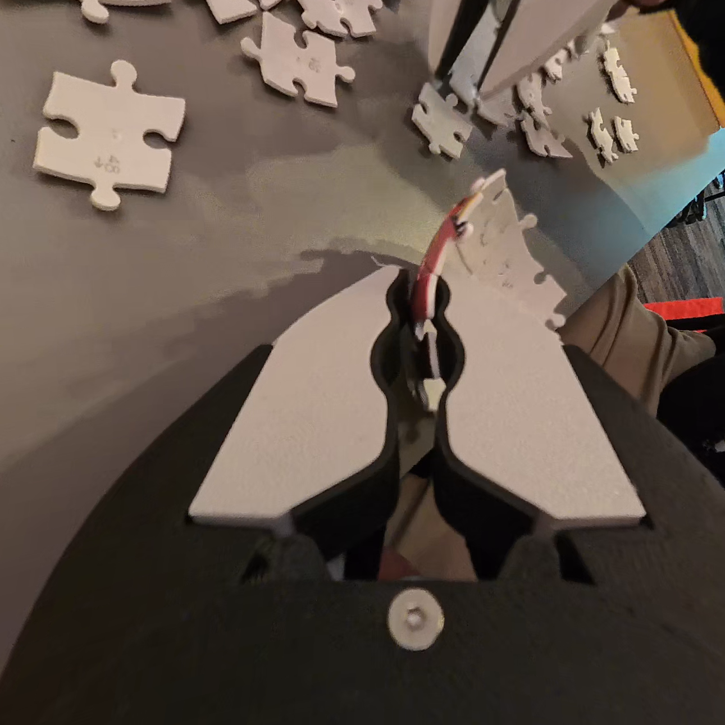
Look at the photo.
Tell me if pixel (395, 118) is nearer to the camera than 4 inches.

no

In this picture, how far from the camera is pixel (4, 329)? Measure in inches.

4.1 inches

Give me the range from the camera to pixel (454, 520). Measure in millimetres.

76 millimetres

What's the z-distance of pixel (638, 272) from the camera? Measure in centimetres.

193.5 centimetres

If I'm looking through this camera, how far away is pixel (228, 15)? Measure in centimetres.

13.4 centimetres

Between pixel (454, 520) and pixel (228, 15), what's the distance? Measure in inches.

6.1 inches

